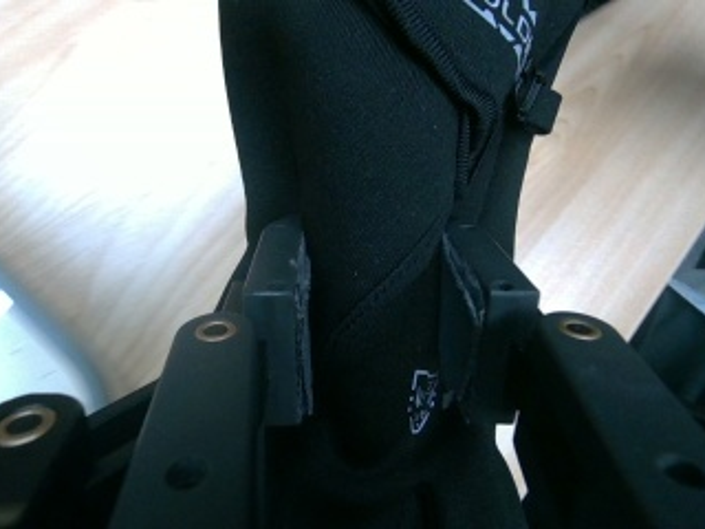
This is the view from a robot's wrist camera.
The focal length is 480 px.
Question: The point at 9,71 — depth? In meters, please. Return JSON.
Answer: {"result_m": 0.252}

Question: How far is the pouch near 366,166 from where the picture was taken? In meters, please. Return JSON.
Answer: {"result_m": 0.077}

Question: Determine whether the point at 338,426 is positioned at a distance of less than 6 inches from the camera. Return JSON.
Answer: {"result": true}

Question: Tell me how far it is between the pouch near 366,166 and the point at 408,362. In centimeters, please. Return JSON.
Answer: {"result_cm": 3.8}

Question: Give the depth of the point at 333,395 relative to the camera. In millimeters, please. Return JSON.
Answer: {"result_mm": 91}

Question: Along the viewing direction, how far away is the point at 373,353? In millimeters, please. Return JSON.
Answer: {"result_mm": 89}

